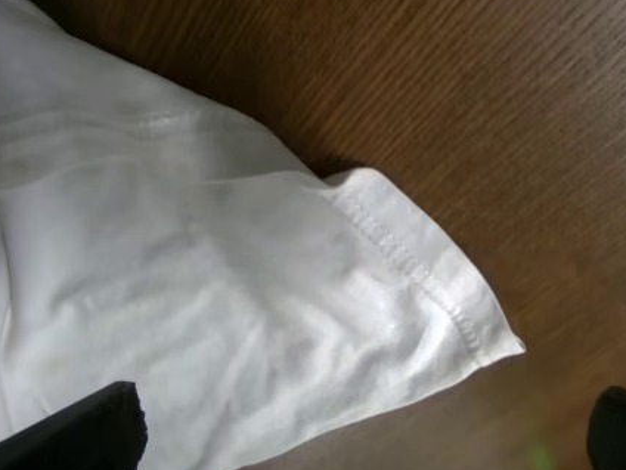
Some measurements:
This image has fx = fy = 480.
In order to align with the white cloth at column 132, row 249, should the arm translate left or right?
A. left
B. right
A. left
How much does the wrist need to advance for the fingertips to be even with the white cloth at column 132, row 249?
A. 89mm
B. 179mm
A. 89mm
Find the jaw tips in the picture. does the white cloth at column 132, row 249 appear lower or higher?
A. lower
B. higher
B. higher
